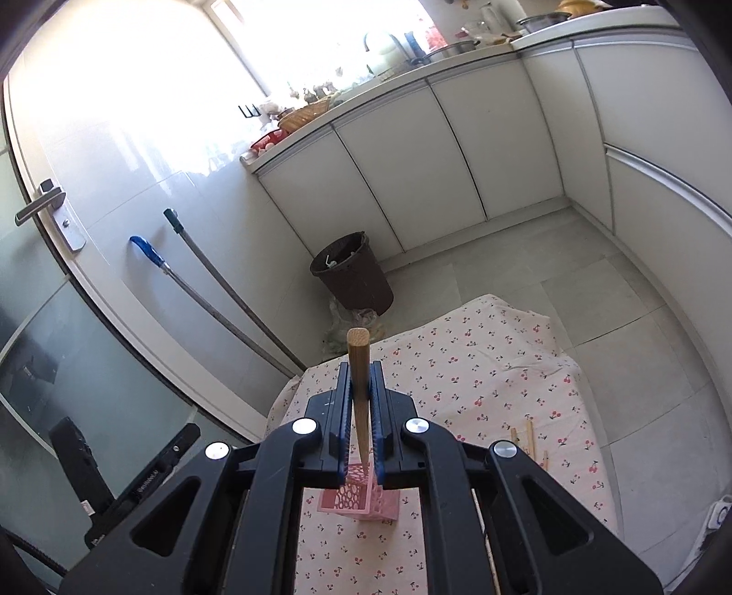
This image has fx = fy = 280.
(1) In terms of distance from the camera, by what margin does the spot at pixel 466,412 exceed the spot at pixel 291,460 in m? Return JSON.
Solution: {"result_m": 0.335}
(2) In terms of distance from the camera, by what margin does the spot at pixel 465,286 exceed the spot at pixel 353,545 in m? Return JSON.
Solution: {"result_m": 0.715}
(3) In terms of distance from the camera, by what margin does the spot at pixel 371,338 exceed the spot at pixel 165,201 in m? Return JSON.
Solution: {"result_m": 0.418}
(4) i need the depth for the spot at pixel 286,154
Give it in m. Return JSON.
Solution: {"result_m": 1.011}
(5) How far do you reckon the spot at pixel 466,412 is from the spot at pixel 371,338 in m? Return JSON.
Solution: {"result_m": 0.677}
